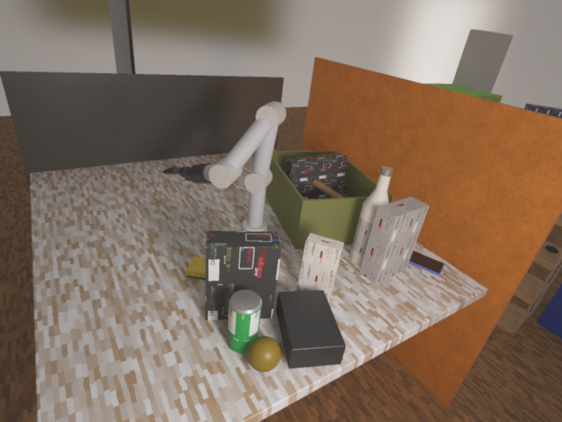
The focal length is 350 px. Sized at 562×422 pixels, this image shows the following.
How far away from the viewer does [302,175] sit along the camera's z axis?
47.34 inches

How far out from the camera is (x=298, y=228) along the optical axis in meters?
1.032

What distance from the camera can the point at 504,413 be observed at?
1453 millimetres

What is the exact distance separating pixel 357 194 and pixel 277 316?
24.04 inches

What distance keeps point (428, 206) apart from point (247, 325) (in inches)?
22.83

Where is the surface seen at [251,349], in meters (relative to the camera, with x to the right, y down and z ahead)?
(-0.058, 0.269, 0.669)

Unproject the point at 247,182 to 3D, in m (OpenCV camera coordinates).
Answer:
(-0.097, -0.083, 1.007)

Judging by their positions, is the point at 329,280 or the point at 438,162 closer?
the point at 329,280

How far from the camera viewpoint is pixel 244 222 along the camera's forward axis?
1.104 m

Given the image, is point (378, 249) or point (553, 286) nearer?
point (378, 249)

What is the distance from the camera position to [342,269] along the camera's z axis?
100.8 centimetres

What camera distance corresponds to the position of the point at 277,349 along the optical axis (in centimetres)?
67.4

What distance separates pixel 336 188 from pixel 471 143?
0.474m

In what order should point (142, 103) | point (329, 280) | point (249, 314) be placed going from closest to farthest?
1. point (249, 314)
2. point (329, 280)
3. point (142, 103)

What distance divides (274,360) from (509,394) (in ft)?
4.762

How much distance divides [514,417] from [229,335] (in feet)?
4.730

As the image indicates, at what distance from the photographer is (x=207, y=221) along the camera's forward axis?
1.148 metres

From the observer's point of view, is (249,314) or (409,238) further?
(409,238)

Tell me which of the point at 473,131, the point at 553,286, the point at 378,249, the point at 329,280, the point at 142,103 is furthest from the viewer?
the point at 553,286

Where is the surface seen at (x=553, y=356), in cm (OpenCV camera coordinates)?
(138.0, 73.9, 175.3)

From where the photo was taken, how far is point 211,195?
51.75 inches

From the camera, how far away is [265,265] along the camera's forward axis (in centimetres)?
73.1

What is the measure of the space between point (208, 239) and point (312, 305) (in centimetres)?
27.9
